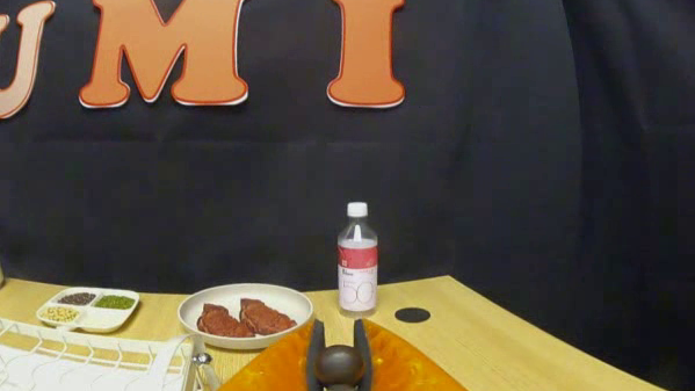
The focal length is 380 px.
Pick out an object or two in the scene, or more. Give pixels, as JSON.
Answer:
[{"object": "spoon", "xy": [340, 364]}]

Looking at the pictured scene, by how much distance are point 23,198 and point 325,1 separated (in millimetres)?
793

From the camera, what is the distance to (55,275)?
0.62 m

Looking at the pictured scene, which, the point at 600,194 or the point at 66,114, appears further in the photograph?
the point at 600,194

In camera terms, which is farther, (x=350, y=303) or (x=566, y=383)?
(x=350, y=303)

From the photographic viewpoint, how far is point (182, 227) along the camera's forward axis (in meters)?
0.66

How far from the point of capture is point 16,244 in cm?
59.7

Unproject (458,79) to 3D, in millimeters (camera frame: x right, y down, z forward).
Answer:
(229, -267, 717)

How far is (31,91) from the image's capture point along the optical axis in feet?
1.85

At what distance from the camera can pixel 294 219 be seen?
2.274ft

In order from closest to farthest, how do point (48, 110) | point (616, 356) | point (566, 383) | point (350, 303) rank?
point (566, 383)
point (350, 303)
point (48, 110)
point (616, 356)

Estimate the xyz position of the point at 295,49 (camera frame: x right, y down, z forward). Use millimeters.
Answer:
(-97, -311, 655)

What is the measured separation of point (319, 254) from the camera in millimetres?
708

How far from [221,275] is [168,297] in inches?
4.74

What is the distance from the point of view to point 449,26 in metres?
0.70

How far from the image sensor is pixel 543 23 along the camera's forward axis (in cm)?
68.3

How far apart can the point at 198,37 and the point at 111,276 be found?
1.859 ft

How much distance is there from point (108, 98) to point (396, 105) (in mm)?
561
